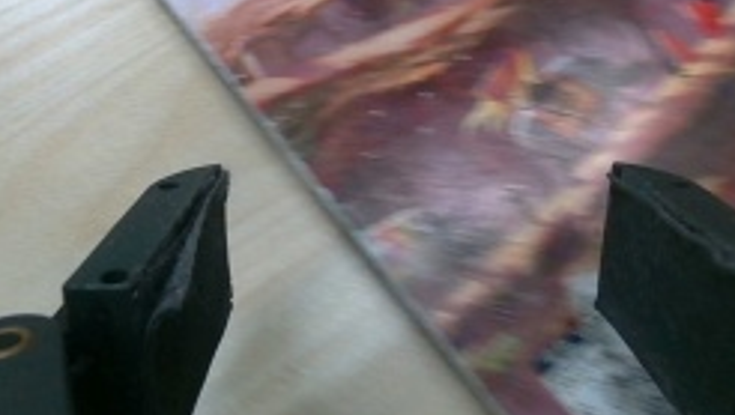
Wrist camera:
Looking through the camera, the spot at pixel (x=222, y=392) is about 12 cm away.
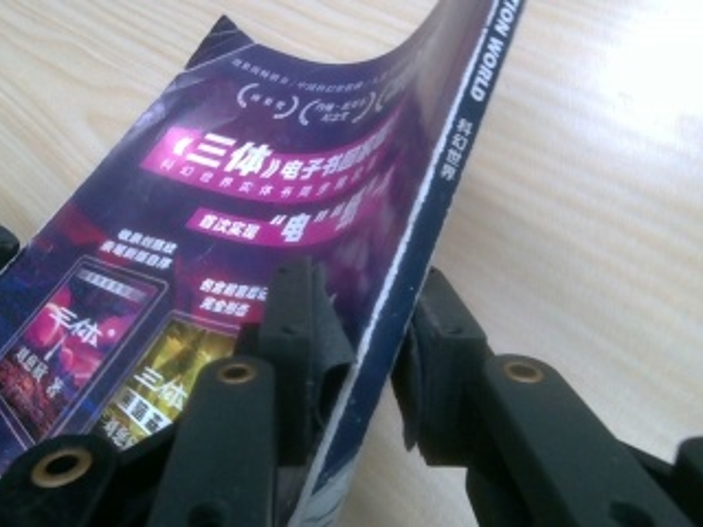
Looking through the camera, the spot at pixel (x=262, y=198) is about 19 cm away.
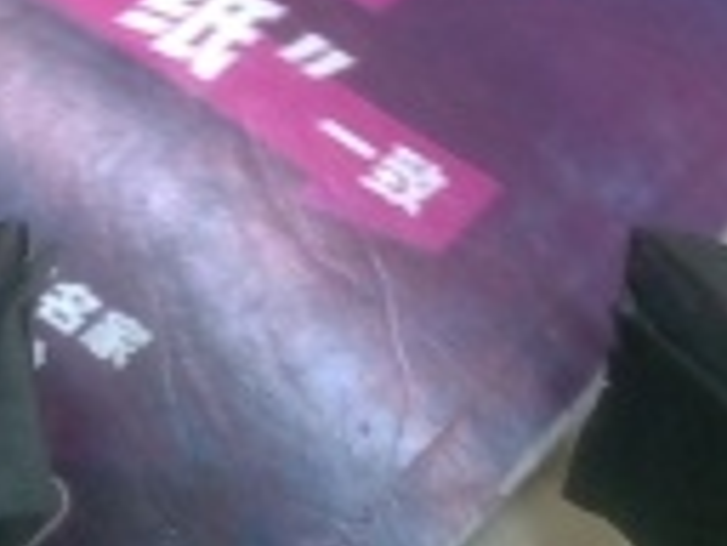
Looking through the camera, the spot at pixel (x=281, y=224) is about 12 cm away.
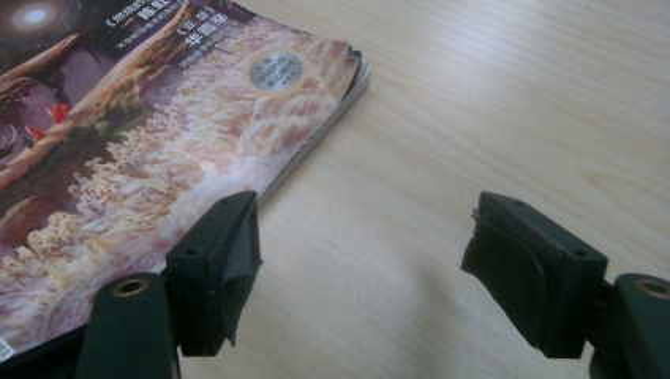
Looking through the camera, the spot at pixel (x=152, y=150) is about 14 cm away.
